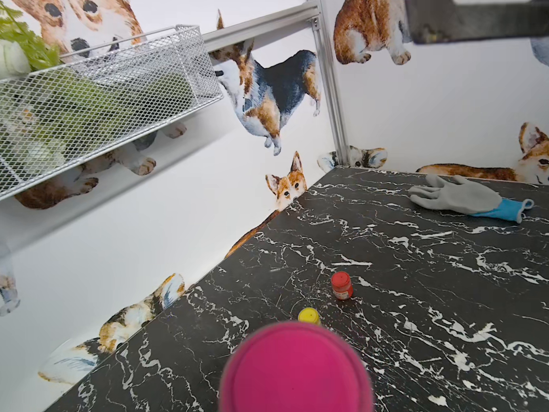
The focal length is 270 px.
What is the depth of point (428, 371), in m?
0.342
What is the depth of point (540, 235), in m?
0.455
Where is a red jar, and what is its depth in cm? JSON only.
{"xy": [341, 286], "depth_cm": 44.9}
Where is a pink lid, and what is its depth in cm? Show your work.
Location: (296, 393)
Opposite edges: (219, 397), (372, 397)
Size in the image = 372 - 219 = 153 px
Actual size ~ 3.5 cm
Distance = focal length * actual size / size in the image = 270 * 3.5 / 153 = 6.2 cm
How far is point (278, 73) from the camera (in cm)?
72.3
